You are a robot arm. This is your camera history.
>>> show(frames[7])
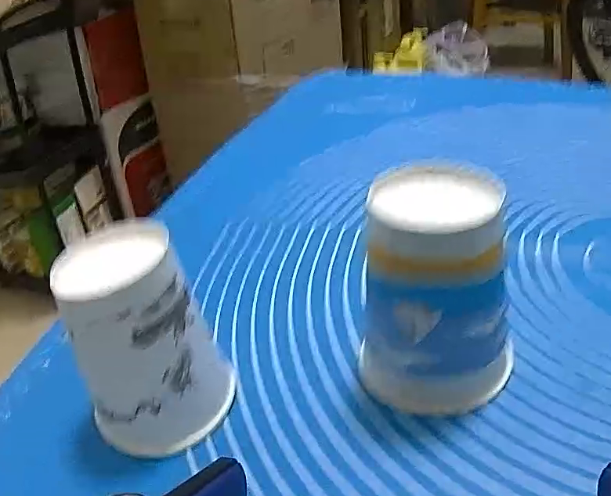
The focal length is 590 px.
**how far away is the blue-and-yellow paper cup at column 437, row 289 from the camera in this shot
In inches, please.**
around 7.8 inches

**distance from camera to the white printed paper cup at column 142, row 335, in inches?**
around 8.0 inches

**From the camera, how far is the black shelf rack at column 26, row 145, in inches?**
around 36.8 inches

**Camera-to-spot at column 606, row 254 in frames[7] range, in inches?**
around 11.6 inches

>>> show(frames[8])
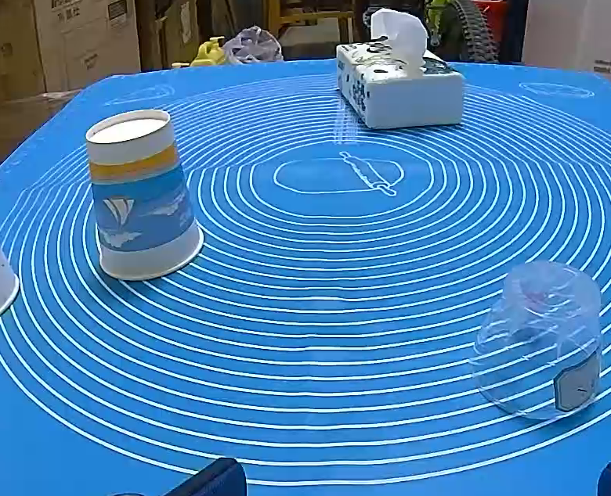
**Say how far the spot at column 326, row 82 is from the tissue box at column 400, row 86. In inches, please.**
around 6.3 inches

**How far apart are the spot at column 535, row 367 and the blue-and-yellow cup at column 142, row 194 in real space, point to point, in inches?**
around 8.6 inches

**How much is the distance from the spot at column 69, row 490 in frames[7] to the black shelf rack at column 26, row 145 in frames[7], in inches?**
around 34.1 inches

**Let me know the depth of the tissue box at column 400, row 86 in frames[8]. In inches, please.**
around 18.7 inches

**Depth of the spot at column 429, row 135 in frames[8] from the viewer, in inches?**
around 19.1 inches

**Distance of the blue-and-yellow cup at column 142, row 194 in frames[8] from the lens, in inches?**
around 12.3 inches

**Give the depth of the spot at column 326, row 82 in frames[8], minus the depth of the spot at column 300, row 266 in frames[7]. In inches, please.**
11.6 inches

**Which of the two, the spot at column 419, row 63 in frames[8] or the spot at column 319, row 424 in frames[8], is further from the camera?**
the spot at column 419, row 63 in frames[8]

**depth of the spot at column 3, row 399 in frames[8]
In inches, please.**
around 10.1 inches

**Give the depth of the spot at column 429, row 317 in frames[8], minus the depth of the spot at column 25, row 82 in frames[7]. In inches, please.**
-31.9 inches

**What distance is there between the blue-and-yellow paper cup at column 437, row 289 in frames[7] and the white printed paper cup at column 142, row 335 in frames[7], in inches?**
around 4.2 inches

